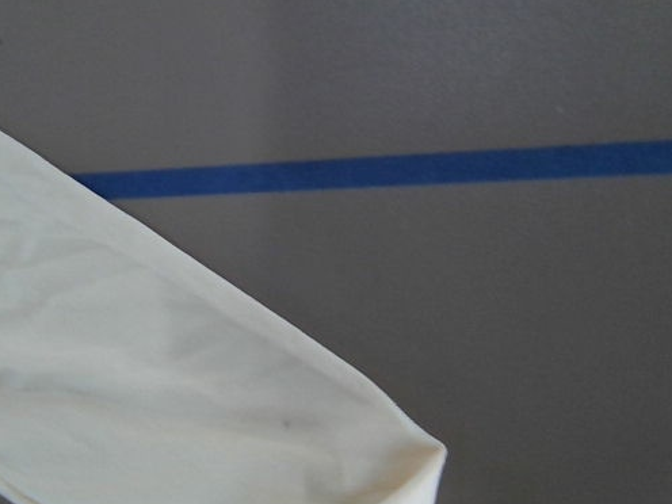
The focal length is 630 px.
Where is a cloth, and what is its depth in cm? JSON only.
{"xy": [30, 333], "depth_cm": 23.7}
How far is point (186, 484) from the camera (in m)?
0.21
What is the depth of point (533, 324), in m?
0.19
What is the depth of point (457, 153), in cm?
20.0
